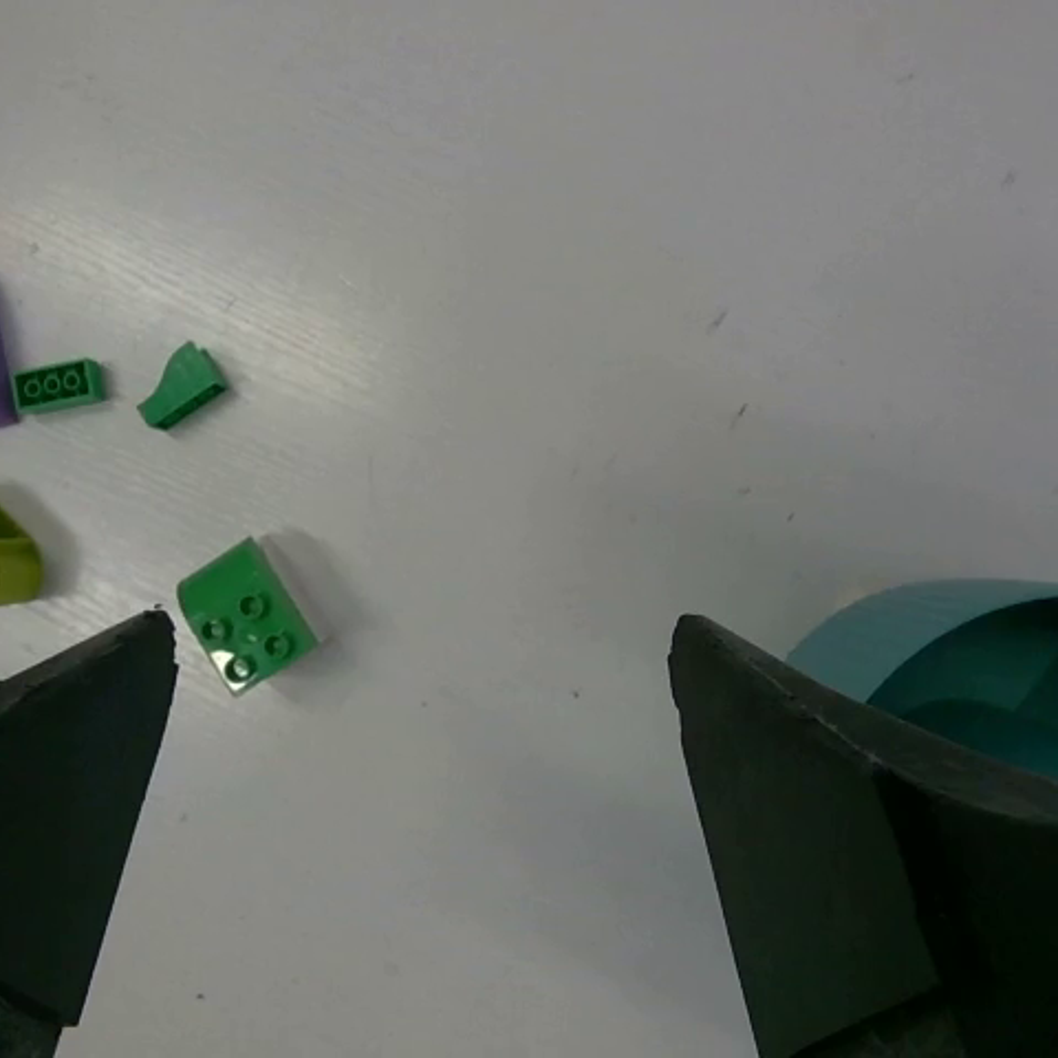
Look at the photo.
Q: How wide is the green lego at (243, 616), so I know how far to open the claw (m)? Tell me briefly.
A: Probably around 0.035 m.
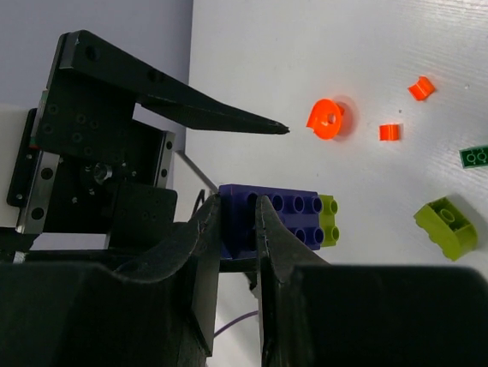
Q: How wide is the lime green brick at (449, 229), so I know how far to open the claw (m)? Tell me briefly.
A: Probably around 0.049 m.
